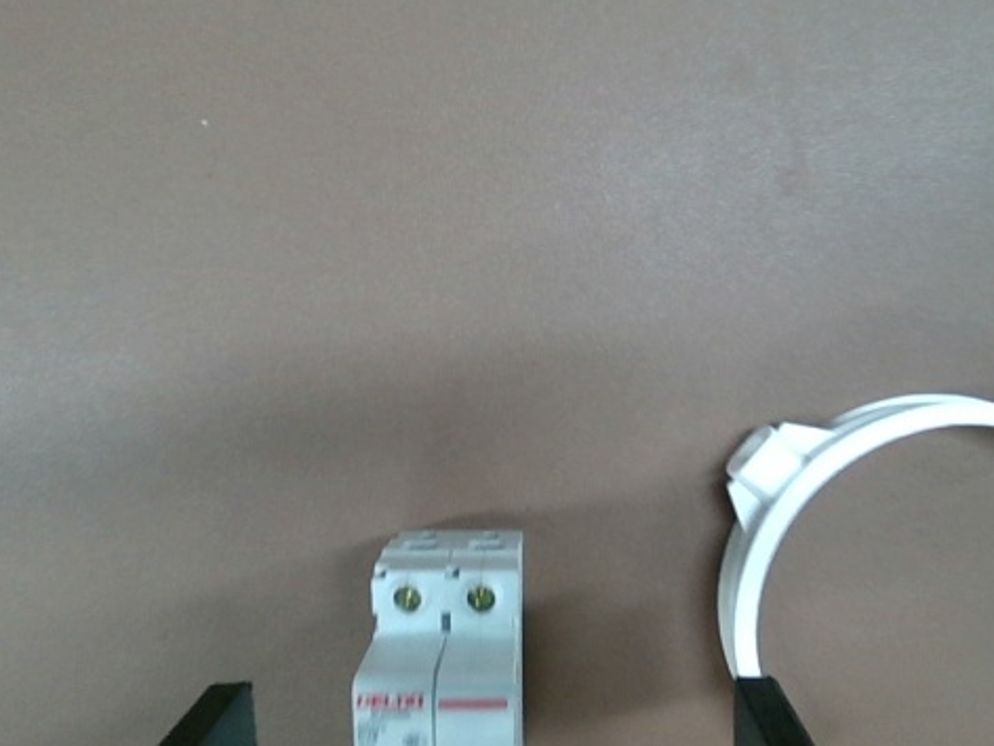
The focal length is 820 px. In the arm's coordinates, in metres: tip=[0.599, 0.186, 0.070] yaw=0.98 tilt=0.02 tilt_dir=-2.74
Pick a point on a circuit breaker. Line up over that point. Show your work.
Circuit breaker: pixel (445, 700)
Spot straight below the gripper: (501, 651)
Error right in the picture ~ -0.012 m
Error up in the picture ~ -0.007 m
Picture right, in the arm's axes = (cos(yaw), sin(yaw)) = (cos(0.98), sin(0.98)) = (0.557, 0.830)
Picture up, in the arm's axes = (-sin(yaw), cos(yaw)) = (-0.830, 0.557)
Move = error right * picture right + error up * picture up = -0.012 * (0.557, 0.830) + (-0.007) * (-0.830, 0.557) = (-0.001, -0.014) m
New position = tip + move = (0.599, 0.186) + (-0.001, -0.014) = (0.598, 0.172) m
Distance to move = sqrt((-0.001)**2 + (-0.014)**2) = 0.014 m
Lined up before moving (within 0.02 m)? 0.014 < 0.02, so yes
